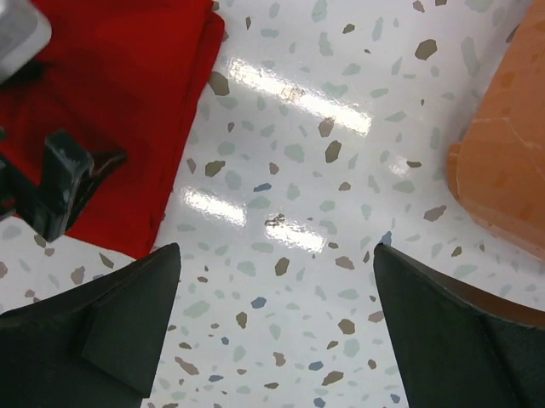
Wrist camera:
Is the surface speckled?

Yes, the surface is covered in speckles.

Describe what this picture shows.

A gripper's dark fingers hover over a shiny white speckled surface, with a folded red item and some black and grey parts on the left and an orange-brown object on the right.

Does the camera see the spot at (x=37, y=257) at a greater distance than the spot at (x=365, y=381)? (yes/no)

no

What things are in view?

Red cloth-like item, orange-brown object, dark gripper fingers, black and grey objects, speckled surface

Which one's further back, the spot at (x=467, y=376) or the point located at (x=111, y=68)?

the point located at (x=111, y=68)

